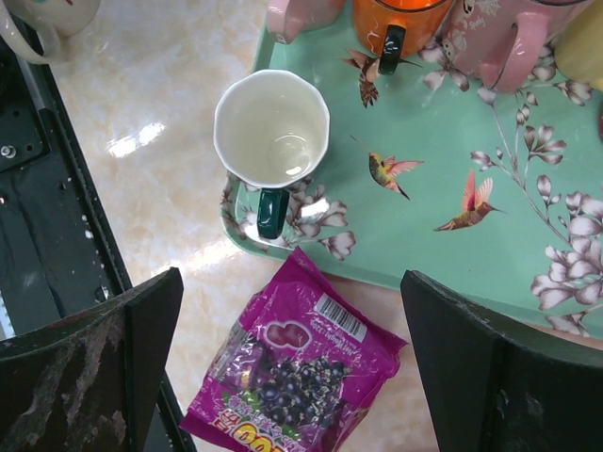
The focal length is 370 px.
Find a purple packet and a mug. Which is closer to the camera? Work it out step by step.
Purple packet: pixel (298, 372), depth ≈ 30.3 cm
Mug: pixel (270, 126), depth ≈ 34.3 cm
Compare the depths: 30.3 < 34.3
Answer: purple packet
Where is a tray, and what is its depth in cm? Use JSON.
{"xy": [526, 261], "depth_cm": 35.0}
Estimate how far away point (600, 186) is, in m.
0.346
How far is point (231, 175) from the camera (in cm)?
36.0
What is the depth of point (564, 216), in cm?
34.8
